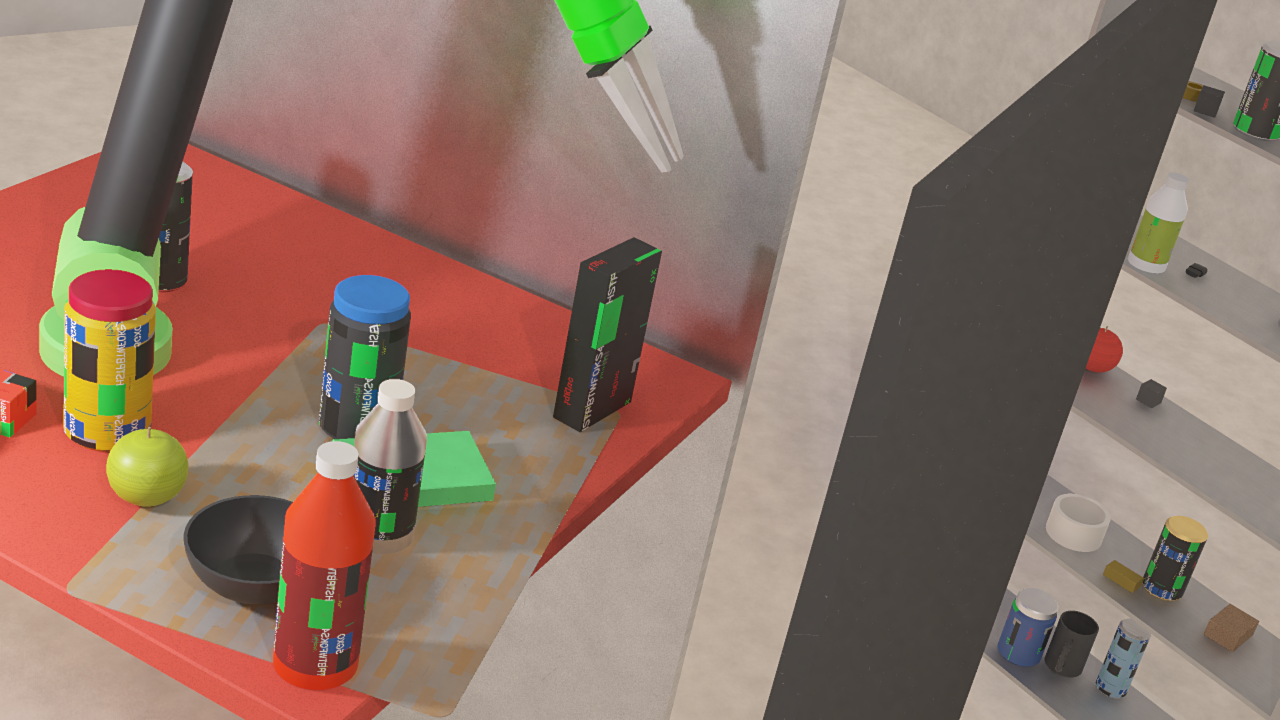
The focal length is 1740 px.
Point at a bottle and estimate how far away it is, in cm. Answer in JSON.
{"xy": [324, 575], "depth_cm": 129.5}
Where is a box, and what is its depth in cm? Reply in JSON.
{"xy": [606, 333], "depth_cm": 168.3}
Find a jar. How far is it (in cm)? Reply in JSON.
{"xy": [108, 357], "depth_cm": 151.1}
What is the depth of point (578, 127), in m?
1.866
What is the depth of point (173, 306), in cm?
180.0
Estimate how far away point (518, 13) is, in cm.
184.8
